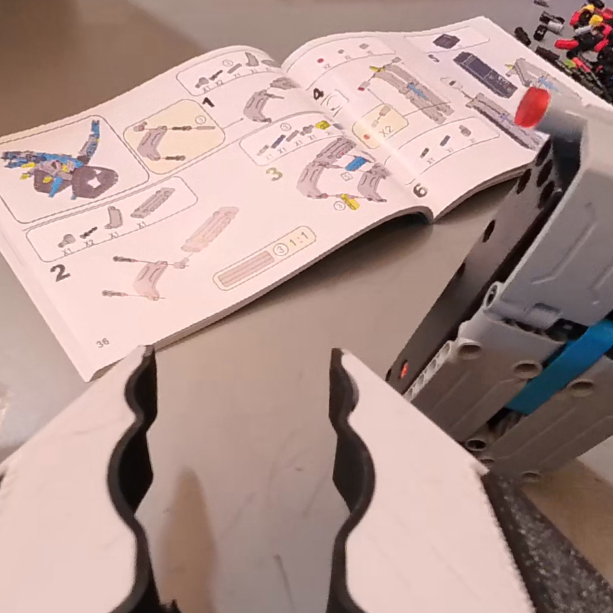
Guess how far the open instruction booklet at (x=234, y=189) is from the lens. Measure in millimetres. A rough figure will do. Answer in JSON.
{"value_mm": 247}
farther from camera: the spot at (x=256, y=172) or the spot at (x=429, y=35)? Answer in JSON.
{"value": "spot at (x=429, y=35)"}
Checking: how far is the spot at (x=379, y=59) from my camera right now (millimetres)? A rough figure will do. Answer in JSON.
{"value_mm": 339}
